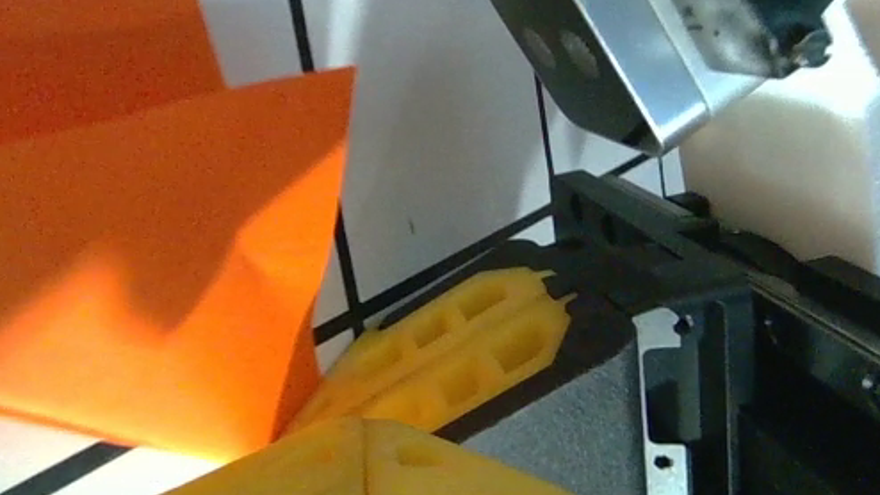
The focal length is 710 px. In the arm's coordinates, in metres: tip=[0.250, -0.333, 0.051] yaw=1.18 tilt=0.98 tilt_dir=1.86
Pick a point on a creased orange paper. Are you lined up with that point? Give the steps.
Creased orange paper: at (38, 218)
Where the gripper would land if it went straight down: (191, 416)
Error right in the image ≈ -0.027 m
Error up in the image ≈ 0.032 m
Image right, in the arm's axes = (cos(yaw), sin(yaw)) = (cos(1.18), sin(1.18)) = (0.381, 0.925)
Image up, in the arm's axes = (-sin(yaw), cos(yaw)) = (-0.925, 0.381)
Move = error right × image right + error up × image up = -0.027 × (0.381, 0.925) + 0.032 × (-0.925, 0.381) = (-0.040, -0.013) m
New position = tip + move = (0.250, -0.333) + (-0.040, -0.013) = (0.210, -0.346) m
Distance to move = √((-0.040)² + (-0.013)²) = 0.042 m
Lined up (within 0.02 m)? 0.042 ≥ 0.02, so no
